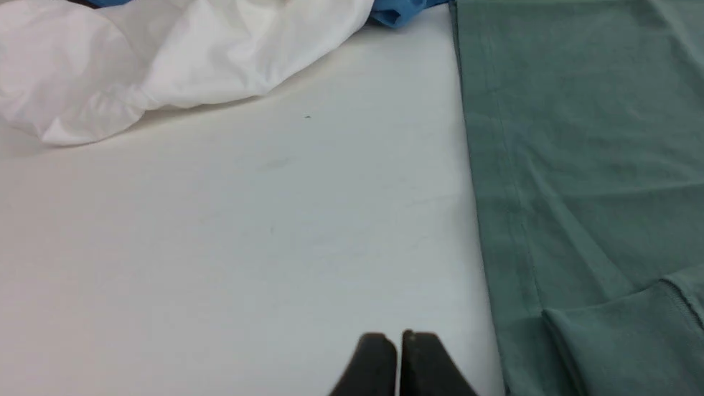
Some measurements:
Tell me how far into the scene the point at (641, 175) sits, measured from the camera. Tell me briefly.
Approximately 32.6 centimetres.
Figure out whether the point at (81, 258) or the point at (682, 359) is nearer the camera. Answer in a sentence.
I'd say the point at (682, 359).
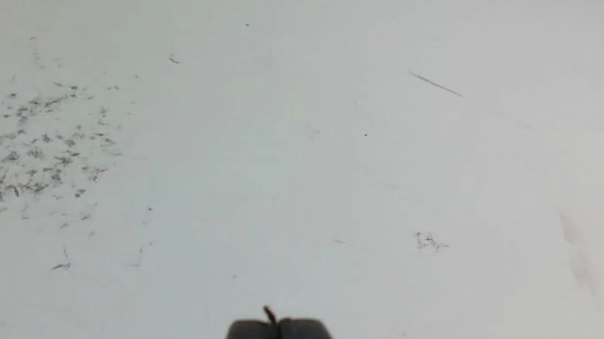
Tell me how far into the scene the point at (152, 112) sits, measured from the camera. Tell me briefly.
Approximately 44.4 centimetres.
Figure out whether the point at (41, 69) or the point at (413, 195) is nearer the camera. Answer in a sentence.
I'd say the point at (413, 195).
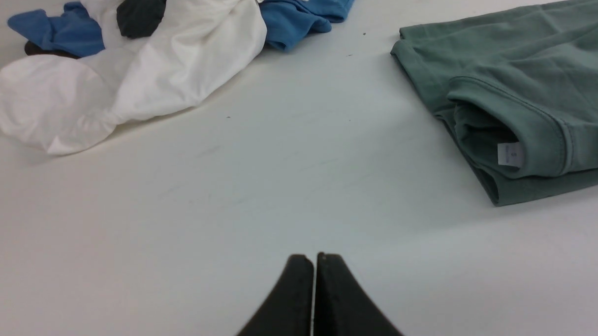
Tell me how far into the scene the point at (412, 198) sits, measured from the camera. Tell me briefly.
Approximately 29.3 centimetres.
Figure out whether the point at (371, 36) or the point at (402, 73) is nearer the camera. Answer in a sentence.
I'd say the point at (402, 73).
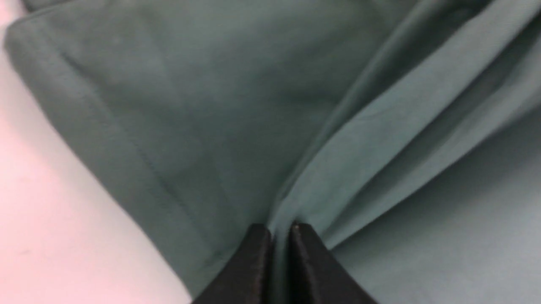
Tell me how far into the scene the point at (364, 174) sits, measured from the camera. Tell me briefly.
Approximately 16.4 centimetres.
